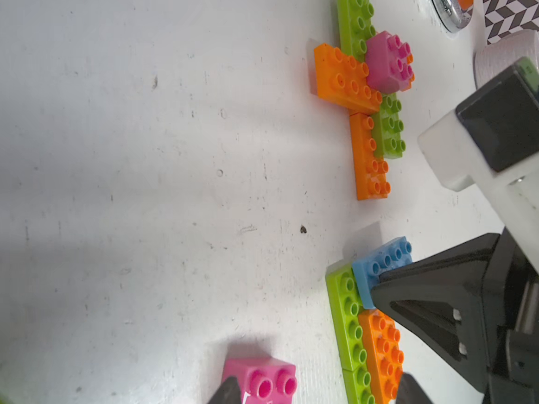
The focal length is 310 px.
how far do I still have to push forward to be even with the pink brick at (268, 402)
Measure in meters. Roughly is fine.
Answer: 0.03
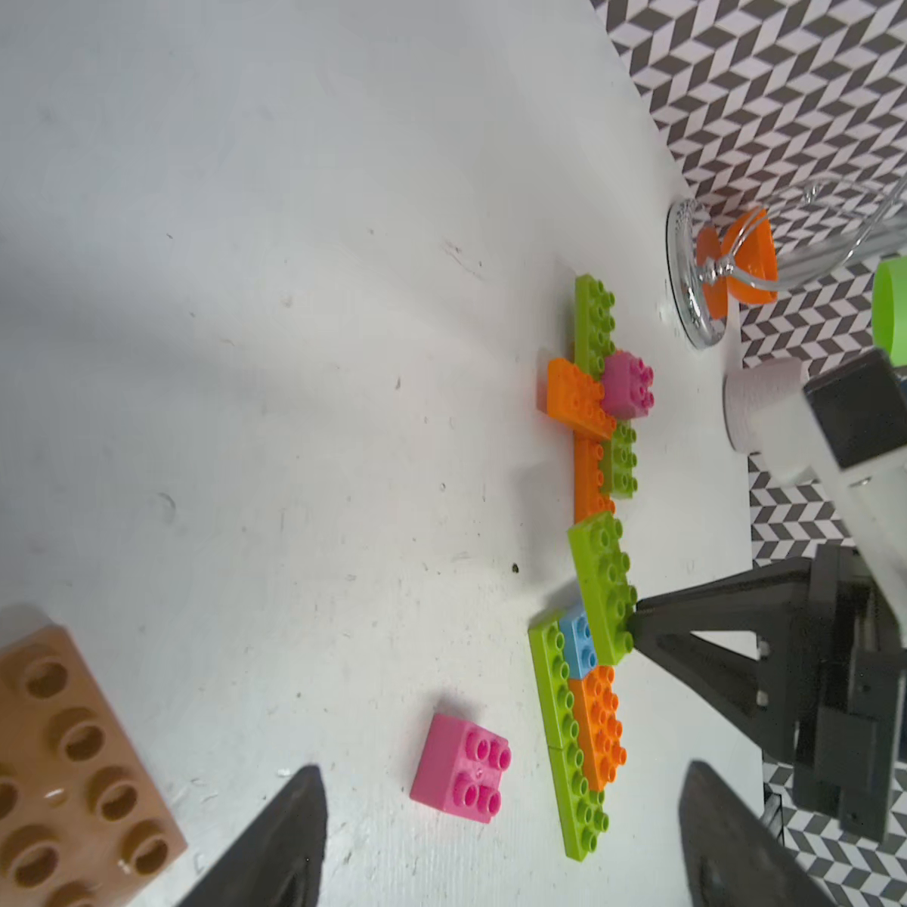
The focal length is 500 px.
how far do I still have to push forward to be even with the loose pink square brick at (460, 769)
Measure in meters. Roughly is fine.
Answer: 0.07
